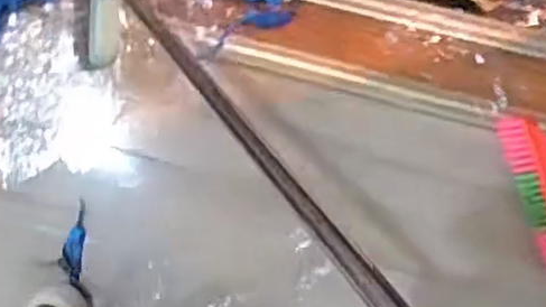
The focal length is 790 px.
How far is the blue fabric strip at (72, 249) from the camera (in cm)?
118.3
